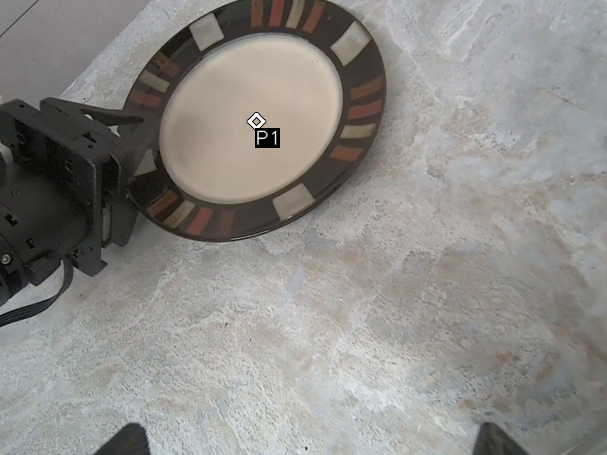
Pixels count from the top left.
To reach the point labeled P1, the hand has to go left.
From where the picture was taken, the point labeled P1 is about 12.1 inches away.
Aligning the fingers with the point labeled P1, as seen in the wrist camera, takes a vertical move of 1.1 inches up.
